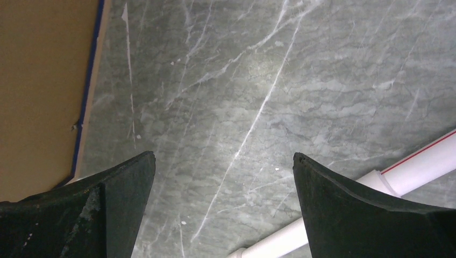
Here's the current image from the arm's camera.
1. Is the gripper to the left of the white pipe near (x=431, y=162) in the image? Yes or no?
yes
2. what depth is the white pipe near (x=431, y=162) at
19 centimeters
